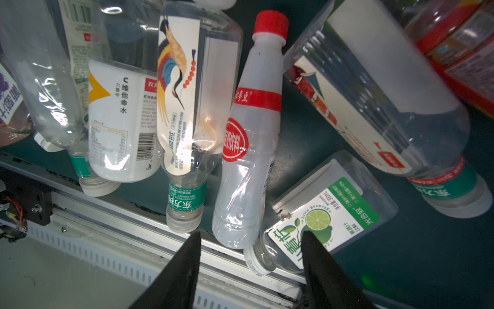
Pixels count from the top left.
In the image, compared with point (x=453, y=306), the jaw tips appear higher.
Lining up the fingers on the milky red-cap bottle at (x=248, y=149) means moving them 0.002 meters right and 0.022 meters up.
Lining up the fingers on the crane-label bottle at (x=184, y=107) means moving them 0.048 meters left and 0.050 meters up.
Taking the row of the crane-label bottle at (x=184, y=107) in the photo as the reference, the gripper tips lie below it.
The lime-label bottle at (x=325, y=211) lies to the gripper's right.
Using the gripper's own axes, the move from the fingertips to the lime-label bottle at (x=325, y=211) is 0.075 meters right, 0.040 meters down and 0.056 meters forward.
